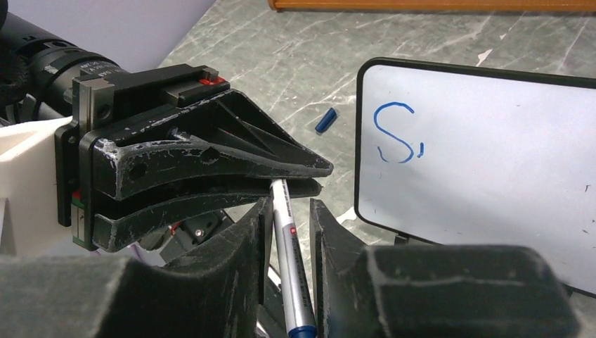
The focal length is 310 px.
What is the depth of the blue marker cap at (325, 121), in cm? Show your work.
Real size ≈ 4.3 cm
Edge pixels: (317, 132), (335, 110)
Size in the image = √((335 - 317)² + (132 - 110)²) = 28 px
Depth = focal length · real size / size in the image = 310 · 4.3 / 28 = 47.6 cm
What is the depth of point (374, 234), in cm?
40.2
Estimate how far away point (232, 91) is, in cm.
18.2
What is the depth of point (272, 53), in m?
0.55
